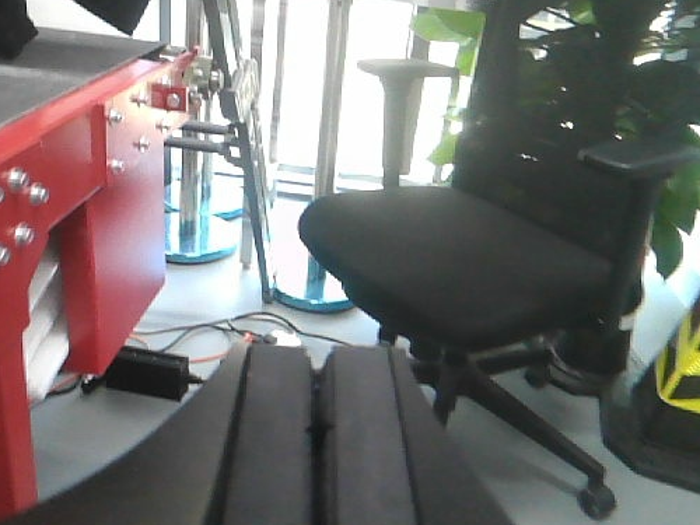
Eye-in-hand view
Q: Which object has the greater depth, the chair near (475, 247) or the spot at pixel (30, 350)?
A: The chair near (475, 247).
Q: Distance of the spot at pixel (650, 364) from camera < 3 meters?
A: Yes.
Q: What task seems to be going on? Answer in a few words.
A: No clear task
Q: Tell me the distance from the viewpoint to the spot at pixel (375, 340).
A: Around 1.76 meters.
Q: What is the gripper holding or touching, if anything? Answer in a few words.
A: Nothing
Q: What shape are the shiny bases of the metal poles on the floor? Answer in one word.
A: Round
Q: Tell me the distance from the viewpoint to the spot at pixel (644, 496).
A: Around 1.38 meters.
